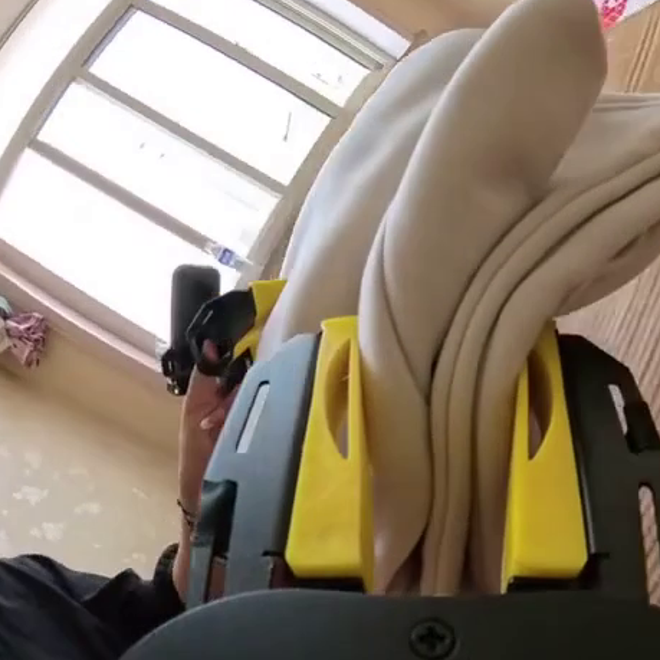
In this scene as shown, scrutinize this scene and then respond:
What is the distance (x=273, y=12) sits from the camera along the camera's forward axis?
184.9 cm

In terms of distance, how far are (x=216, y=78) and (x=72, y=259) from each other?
1.152 m

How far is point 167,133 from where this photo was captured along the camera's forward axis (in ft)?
6.098

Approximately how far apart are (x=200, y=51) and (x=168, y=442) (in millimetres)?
1988

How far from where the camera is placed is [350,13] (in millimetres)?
1728

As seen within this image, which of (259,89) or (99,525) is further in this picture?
(259,89)

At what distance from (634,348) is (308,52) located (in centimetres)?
226.0

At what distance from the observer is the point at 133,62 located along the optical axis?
1.795 metres

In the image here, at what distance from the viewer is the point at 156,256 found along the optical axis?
1.951 m

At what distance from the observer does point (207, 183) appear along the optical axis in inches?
76.39

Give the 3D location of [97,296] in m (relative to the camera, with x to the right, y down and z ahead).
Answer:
(-1.186, -0.160, 1.915)

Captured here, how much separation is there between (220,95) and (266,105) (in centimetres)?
24.7

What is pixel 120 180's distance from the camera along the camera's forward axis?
1873 mm

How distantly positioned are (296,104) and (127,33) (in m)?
1.076

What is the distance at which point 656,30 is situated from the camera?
1.381ft

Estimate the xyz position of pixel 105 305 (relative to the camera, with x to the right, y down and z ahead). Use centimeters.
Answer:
(-112.7, -11.7, 190.6)

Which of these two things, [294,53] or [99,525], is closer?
[99,525]

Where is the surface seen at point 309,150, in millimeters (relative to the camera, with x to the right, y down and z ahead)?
(-130, -893, 1937)

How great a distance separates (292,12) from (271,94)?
0.516 m

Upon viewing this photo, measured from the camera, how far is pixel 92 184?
1845 millimetres
